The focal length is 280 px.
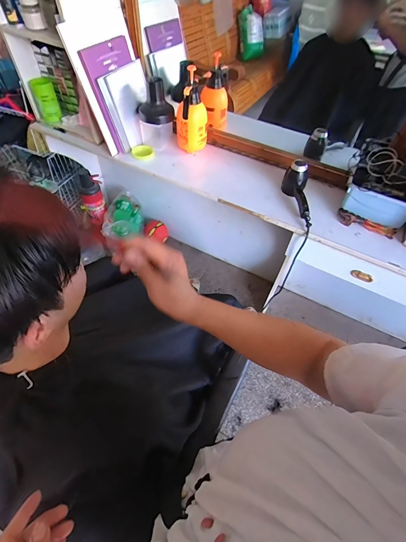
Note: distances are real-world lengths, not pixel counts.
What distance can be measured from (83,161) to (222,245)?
41.73 inches

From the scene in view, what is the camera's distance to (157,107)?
3.861 feet

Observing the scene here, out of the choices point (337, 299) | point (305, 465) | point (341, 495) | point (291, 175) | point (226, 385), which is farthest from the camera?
point (337, 299)

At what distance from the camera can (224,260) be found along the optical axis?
1795 mm

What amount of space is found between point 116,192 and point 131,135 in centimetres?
73.3

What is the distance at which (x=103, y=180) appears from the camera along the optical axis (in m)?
1.873

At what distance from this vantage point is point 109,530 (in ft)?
1.396

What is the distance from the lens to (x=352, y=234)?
97.7 centimetres

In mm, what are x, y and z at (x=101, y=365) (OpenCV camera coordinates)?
(-162, 150, 445)

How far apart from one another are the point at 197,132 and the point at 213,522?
1.219m

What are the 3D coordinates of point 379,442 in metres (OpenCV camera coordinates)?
(0.126, 0.122, 0.199)

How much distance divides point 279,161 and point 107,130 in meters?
0.726

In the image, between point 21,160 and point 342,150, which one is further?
point 21,160

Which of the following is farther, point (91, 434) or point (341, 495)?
point (91, 434)

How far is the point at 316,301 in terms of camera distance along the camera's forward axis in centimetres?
163.0

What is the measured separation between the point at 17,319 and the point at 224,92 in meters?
1.257

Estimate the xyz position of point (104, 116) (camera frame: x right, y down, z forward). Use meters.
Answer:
(-0.393, -0.618, 1.115)

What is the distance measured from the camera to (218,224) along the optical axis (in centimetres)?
162.0

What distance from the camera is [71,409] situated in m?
0.405

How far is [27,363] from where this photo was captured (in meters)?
0.390

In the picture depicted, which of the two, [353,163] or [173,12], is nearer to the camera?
[353,163]

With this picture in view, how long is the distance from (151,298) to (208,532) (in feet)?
0.737

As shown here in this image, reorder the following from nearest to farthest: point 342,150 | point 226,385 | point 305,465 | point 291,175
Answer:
point 305,465, point 226,385, point 291,175, point 342,150
